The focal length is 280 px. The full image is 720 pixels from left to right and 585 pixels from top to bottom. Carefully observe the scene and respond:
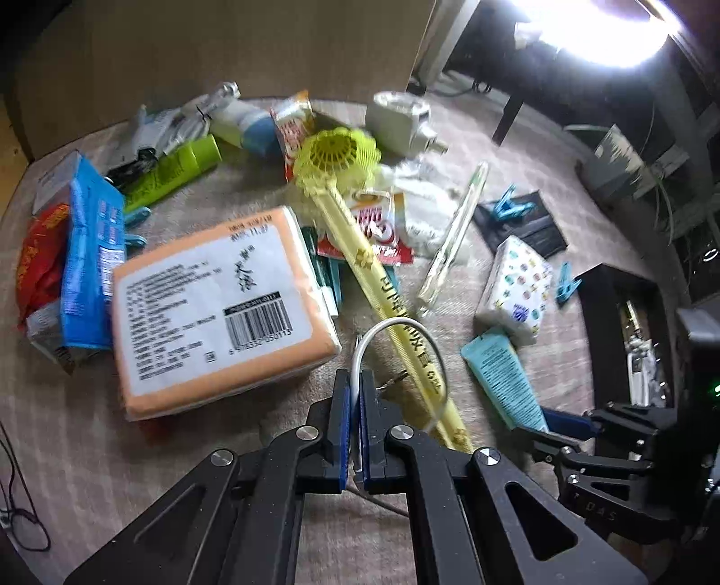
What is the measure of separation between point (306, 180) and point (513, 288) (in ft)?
0.55

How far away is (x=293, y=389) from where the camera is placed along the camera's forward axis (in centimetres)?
15.5

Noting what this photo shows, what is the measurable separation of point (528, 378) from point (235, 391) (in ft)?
0.72

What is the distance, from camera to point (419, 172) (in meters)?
0.21

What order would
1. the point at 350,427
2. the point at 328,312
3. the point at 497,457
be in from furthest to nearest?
1. the point at 328,312
2. the point at 350,427
3. the point at 497,457

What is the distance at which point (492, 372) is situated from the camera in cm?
17.6

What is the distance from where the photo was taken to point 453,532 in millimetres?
39

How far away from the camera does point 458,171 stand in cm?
25.2

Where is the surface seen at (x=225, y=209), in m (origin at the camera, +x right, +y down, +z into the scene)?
(-0.097, -0.071, 0.181)

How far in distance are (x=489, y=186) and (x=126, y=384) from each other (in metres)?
0.35

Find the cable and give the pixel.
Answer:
[395, 320]

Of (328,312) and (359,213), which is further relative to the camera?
(359,213)

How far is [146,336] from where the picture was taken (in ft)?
0.33

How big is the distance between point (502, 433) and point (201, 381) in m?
0.20

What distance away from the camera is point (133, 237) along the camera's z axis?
0.15 meters

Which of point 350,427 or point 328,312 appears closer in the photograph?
point 350,427

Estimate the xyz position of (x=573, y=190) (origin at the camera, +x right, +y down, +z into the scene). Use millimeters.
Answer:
(376, -198, 333)

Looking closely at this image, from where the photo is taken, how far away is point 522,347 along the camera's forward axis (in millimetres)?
202
